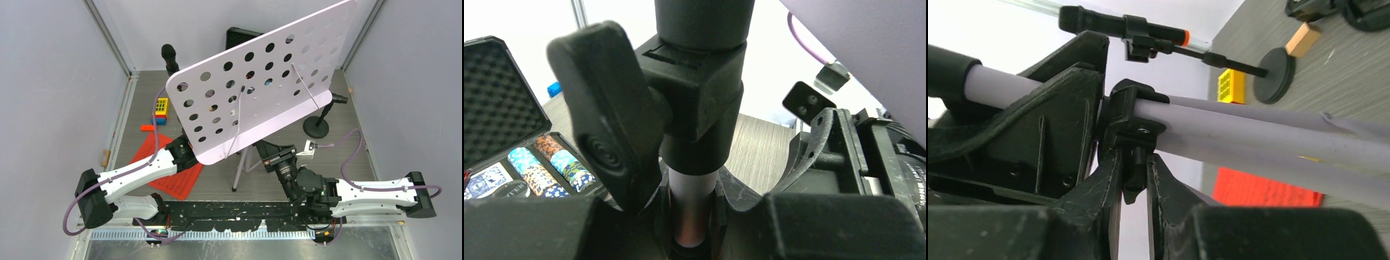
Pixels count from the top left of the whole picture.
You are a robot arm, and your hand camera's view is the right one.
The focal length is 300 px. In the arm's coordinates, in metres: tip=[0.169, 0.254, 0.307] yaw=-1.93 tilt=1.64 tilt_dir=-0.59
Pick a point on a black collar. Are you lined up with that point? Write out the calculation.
Black collar: at (1131, 118)
Spot straight below the gripper: (1134, 160)
Gap right in the picture ≈ 0.026 m
Gap up in the picture ≈ -0.001 m
Picture right, in the arm's axes = (cos(yaw), sin(yaw)) = (cos(-1.93), sin(-1.93)) = (-0.352, -0.936)
Picture up, in the arm's axes = (-sin(yaw), cos(yaw)) = (0.936, -0.352)
Move = gap right × picture right + gap up × picture up = 0.026 × (-0.352, -0.936) + (-0.001) × (0.936, -0.352) = (-0.010, -0.024) m
Target = tip + move = (0.169, 0.254) + (-0.010, -0.024) = (0.159, 0.230) m
Length of the move = √((-0.010)² + (-0.024)²) = 0.026 m
Lined up (within 0.02 m)? 0.026 ≥ 0.02, so no
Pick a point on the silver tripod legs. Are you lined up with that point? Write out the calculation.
Silver tripod legs: at (1272, 141)
Spot straight below the gripper: (1134, 160)
Gap right in the picture ≈ 0.033 m
Gap up in the picture ≈ -0.003 m
Picture right, in the arm's axes = (cos(yaw), sin(yaw)) = (cos(-1.93), sin(-1.93)) = (-0.352, -0.936)
Picture up, in the arm's axes = (-sin(yaw), cos(yaw)) = (0.936, -0.352)
Move = gap right × picture right + gap up × picture up = 0.033 × (-0.352, -0.936) + (-0.003) × (0.936, -0.352) = (-0.014, -0.030) m
Target = tip + move = (0.169, 0.254) + (-0.014, -0.030) = (0.155, 0.224) m
Length of the move = √((-0.014)² + (-0.030)²) = 0.033 m
Lined up (within 0.02 m)? 0.033 ≥ 0.02, so no
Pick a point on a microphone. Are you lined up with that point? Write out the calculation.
Microphone: at (1123, 25)
Spot straight below the gripper: (1134, 160)
Gap right in the picture ≈ -0.068 m
Gap up in the picture ≈ 0.408 m
Picture right, in the arm's axes = (cos(yaw), sin(yaw)) = (cos(-1.93), sin(-1.93)) = (-0.352, -0.936)
Picture up, in the arm's axes = (-sin(yaw), cos(yaw)) = (0.936, -0.352)
Move = gap right × picture right + gap up × picture up = -0.068 × (-0.352, -0.936) + 0.408 × (0.936, -0.352) = (0.406, -0.080) m
Target = tip + move = (0.169, 0.254) + (0.406, -0.080) = (0.575, 0.174) m
Length of the move = √(0.406² + (-0.080)²) = 0.414 m
Lined up (within 0.02 m)? 0.414 ≥ 0.02, so no
